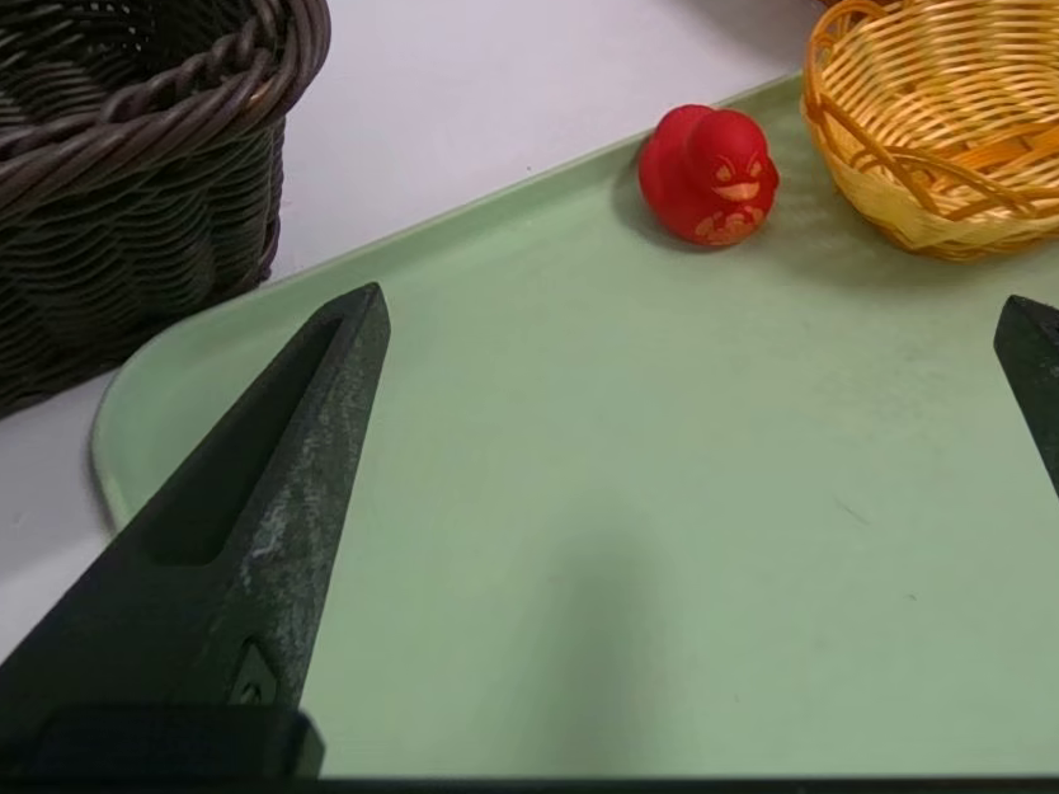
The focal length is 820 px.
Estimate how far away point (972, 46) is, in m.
0.308
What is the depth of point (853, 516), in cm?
22.4
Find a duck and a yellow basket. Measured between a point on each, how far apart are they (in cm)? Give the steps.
Duck: at (710, 175), depth ≈ 25.5 cm
Yellow basket: at (1035, 132), depth ≈ 30.3 cm
Difference in the image plane ≈ 12.9 cm
Depth difference = 30.3 − 25.5 = 4.8 cm
Straight-line distance = √(difference in the image plane² + depth difference²) = √(12.9² + 4.8²) = 13.8 cm
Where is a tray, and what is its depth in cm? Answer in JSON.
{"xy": [641, 540], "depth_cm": 21.6}
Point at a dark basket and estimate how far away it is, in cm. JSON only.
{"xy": [45, 132], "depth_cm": 15.3}
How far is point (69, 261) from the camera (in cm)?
18.4
